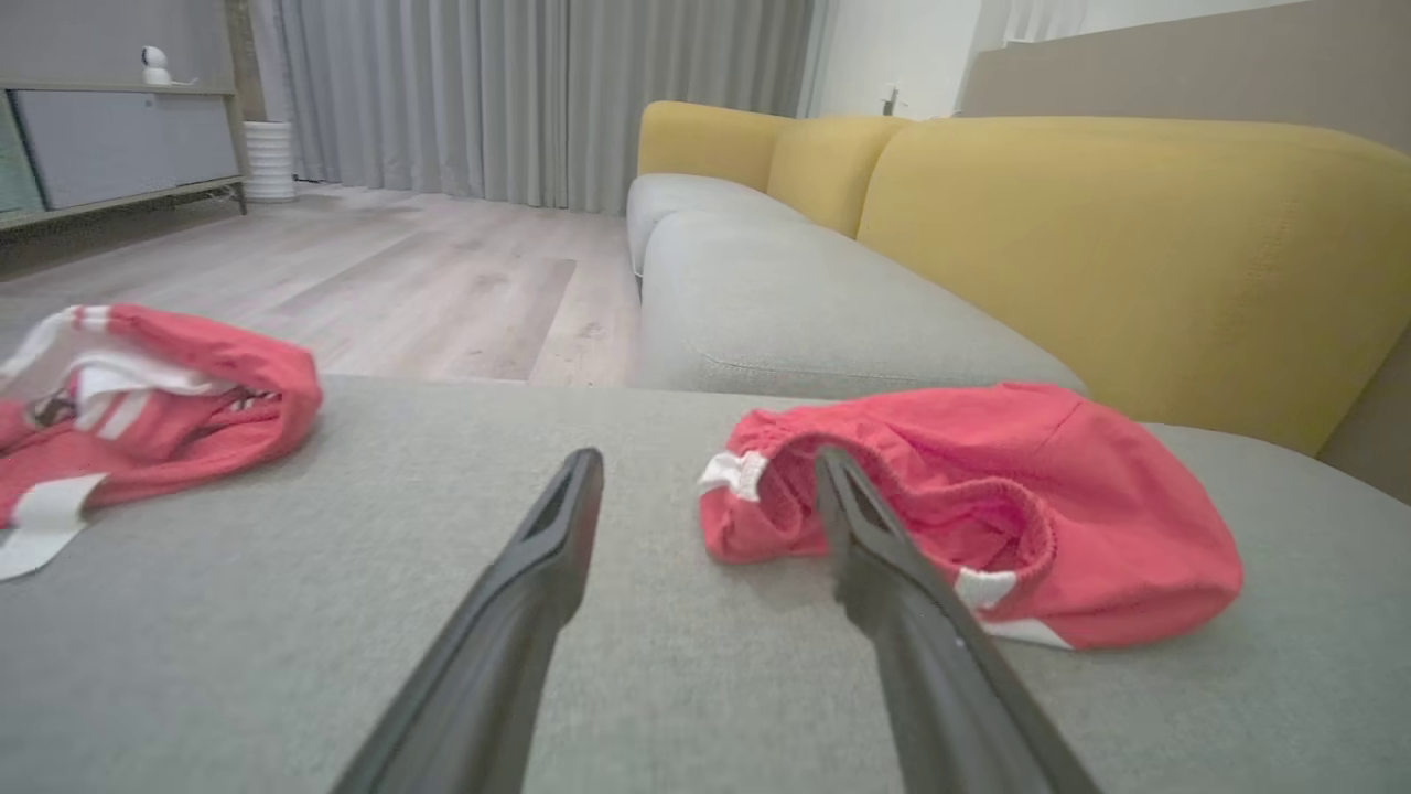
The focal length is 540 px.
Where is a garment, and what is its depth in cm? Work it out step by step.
Location: (1061, 582)
Edges: (734, 432), (1241, 569)
Size in the image = √((1241 - 734)² + (569 - 432)²) = 525 px
Actual size ≈ 23.7 cm
Depth = focal length × actual size / size in the image = 540 × 23.7 / 525 = 24.4 cm
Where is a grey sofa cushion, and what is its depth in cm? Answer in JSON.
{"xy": [786, 315], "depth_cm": 68.5}
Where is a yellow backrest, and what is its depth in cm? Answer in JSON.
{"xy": [1183, 246], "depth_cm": 64.1}
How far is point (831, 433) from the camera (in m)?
0.228
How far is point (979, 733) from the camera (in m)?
0.055
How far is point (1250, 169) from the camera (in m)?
0.584
